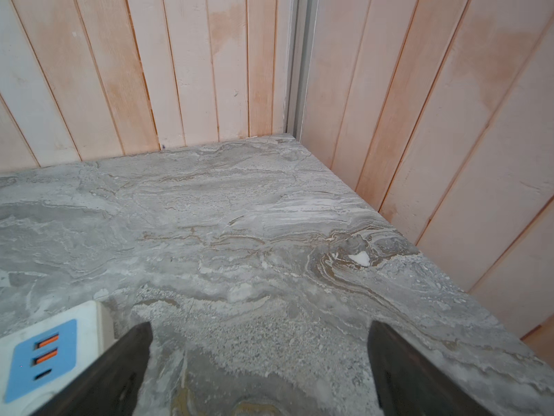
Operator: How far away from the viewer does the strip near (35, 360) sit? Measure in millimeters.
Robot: 134 millimeters.
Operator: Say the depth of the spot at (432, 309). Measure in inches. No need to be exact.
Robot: 8 inches.
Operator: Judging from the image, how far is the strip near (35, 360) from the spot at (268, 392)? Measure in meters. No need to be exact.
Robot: 0.15 meters.
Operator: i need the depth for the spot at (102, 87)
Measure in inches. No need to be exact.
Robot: 14 inches.
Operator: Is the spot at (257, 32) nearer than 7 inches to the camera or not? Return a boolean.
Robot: False
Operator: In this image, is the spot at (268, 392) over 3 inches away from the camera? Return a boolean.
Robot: True
